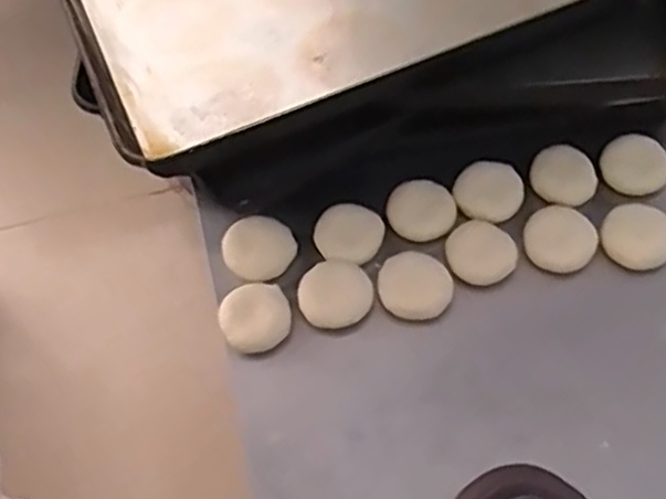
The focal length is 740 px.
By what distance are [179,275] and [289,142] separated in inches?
51.19

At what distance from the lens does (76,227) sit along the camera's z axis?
67.53 inches

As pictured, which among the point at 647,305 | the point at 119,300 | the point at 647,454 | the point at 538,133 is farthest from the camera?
the point at 119,300

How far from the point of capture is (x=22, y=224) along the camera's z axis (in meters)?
1.656

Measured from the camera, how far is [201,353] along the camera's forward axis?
1996 mm

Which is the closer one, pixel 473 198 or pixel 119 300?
pixel 473 198

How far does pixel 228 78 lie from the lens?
67.5 cm

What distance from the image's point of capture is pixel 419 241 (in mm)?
730

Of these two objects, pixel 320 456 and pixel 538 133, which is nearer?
pixel 320 456

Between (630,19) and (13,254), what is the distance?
1434 millimetres

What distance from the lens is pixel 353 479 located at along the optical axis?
0.629m

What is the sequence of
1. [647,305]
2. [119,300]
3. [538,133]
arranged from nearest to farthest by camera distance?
1. [647,305]
2. [538,133]
3. [119,300]

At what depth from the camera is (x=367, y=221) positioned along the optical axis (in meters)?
0.744

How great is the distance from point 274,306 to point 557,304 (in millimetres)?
266

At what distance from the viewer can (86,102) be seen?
68.7cm

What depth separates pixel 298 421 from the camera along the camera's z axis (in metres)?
0.661

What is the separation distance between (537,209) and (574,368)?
16.6cm

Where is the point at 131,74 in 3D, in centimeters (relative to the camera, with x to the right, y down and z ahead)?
(-18.7, -16.3, 68.2)

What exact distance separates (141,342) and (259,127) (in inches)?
57.27

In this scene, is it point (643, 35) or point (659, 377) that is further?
point (643, 35)

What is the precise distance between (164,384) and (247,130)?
152.1cm

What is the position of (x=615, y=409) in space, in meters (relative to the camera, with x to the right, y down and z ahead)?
(0.246, 0.139, 0.646)

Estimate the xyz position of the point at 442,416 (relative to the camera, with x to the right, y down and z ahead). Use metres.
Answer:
(0.095, 0.146, 0.644)
